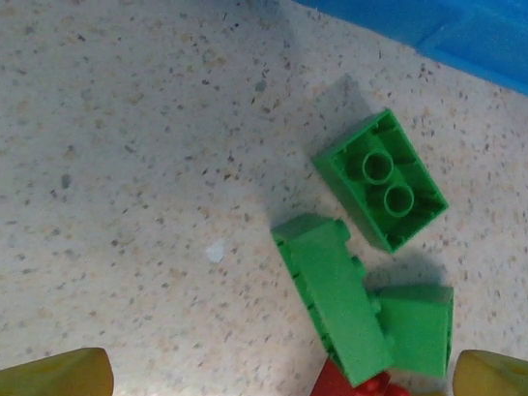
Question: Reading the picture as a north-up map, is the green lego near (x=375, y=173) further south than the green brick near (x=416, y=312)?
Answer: no

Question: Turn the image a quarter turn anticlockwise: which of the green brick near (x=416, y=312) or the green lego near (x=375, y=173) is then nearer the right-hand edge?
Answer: the green brick

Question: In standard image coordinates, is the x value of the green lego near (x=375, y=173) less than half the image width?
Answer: no

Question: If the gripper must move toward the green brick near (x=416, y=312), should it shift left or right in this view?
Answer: right

